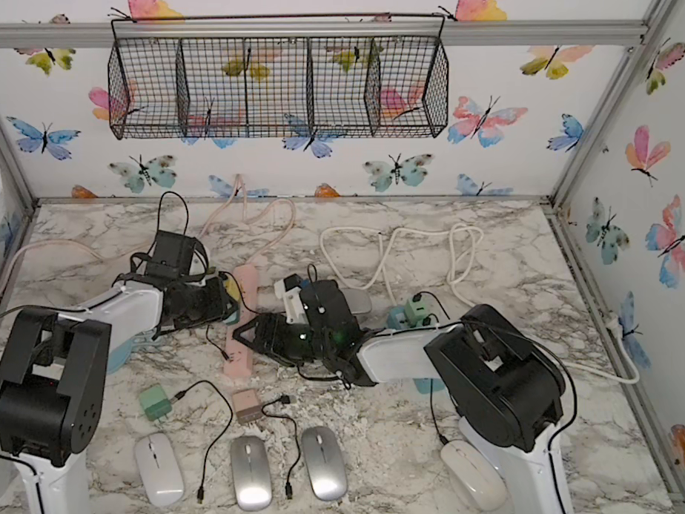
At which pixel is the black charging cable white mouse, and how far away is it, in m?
(201, 492), 0.845 m
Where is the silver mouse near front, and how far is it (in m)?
(250, 464), 0.849 m
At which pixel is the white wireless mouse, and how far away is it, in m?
(159, 468), 0.846 m
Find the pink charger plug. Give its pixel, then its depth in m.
(247, 404), 0.912 m
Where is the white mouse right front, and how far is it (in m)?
(473, 475), 0.844 m
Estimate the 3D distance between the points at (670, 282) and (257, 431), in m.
0.735
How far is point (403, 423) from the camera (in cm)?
91.4
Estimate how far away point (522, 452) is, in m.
0.570
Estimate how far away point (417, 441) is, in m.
0.899
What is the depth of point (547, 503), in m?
0.605
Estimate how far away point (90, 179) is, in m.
1.239
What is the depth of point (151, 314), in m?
0.713
